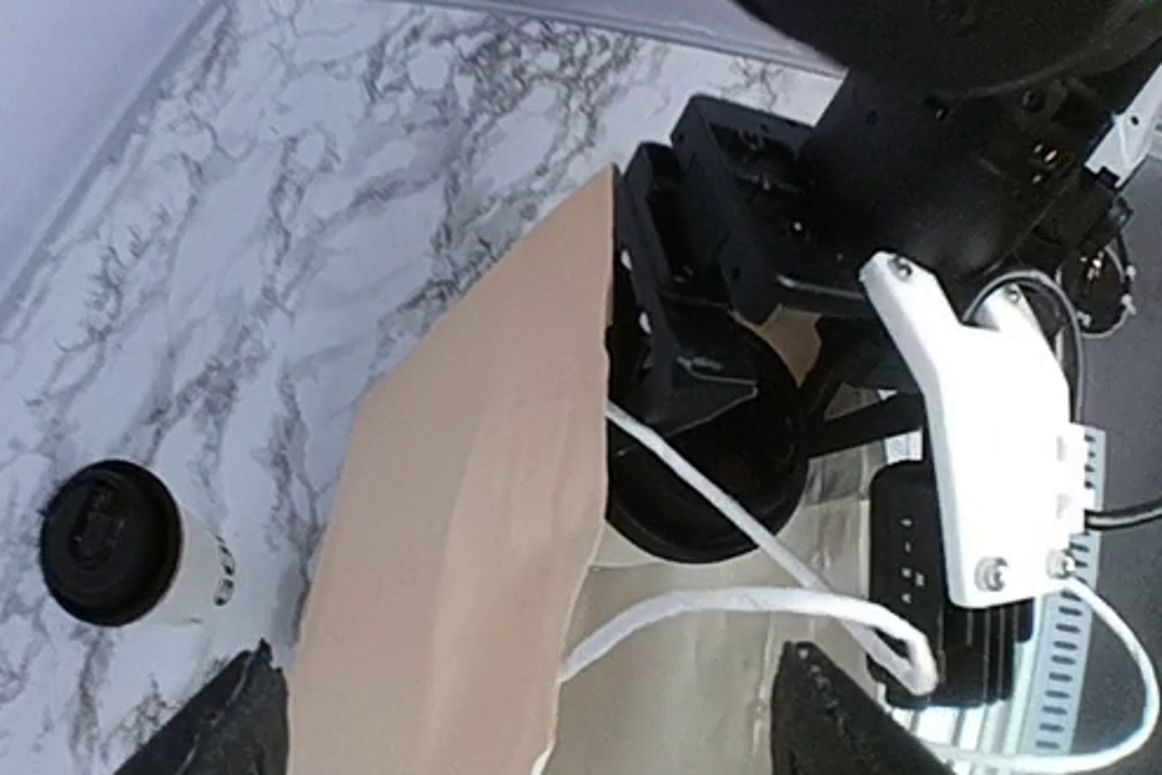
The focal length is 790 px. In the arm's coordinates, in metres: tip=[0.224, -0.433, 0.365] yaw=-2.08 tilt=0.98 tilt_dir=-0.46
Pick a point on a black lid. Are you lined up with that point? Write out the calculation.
Black lid: at (111, 529)
Where the gripper would land if lowered straight down: (580, 710)
Offset right in the image ~ -0.228 m
Offset up in the image ~ 0.074 m
Image right, in the arm's axes = (cos(yaw), sin(yaw)) = (cos(-2.08), sin(-2.08)) = (-0.487, -0.873)
Image up, in the arm's axes = (-sin(yaw), cos(yaw)) = (0.873, -0.487)
Move = offset right * image right + offset up * image up = -0.228 * (-0.487, -0.873) + 0.074 * (0.873, -0.487) = (0.176, 0.163) m
New position = tip + move = (0.224, -0.433) + (0.176, 0.163) = (0.400, -0.270) m
Length of the move = sqrt(0.176**2 + 0.163**2) = 0.240 m
Lined up (within 0.02 m)? 0.240 >= 0.02, so no
